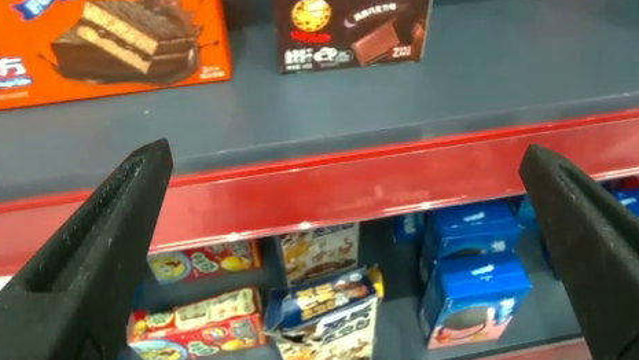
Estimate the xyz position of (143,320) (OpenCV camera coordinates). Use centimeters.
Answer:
(-20.6, 16.5, 51.9)

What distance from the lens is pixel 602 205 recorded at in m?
0.099

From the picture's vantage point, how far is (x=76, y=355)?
74 millimetres

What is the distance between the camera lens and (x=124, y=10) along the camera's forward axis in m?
0.225

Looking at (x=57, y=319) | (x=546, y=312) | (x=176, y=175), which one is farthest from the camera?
(x=546, y=312)

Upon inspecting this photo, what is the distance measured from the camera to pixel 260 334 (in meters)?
0.557

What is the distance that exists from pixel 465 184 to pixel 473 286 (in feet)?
0.949

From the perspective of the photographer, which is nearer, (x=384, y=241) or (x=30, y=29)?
(x=30, y=29)

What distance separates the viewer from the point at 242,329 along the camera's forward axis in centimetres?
53.8

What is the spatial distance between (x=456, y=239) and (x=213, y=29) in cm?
39.8

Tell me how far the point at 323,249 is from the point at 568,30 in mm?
370

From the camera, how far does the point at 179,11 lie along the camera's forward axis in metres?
0.231

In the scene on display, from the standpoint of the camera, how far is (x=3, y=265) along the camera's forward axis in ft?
0.725

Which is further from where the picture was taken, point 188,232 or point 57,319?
point 188,232

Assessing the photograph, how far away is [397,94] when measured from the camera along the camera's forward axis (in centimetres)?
25.7

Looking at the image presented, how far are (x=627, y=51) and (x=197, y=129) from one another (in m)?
0.272

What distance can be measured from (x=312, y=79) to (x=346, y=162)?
66mm

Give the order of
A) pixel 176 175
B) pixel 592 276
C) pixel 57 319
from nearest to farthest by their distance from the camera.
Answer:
1. pixel 57 319
2. pixel 592 276
3. pixel 176 175

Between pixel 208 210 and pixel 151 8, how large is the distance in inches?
4.22

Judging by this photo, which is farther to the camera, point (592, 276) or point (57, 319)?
point (592, 276)

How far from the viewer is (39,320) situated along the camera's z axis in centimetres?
7.1

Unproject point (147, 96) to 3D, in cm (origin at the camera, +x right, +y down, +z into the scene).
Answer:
(-10.0, -4.9, 25.9)

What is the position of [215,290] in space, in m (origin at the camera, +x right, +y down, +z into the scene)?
(-0.147, 0.155, 0.625)
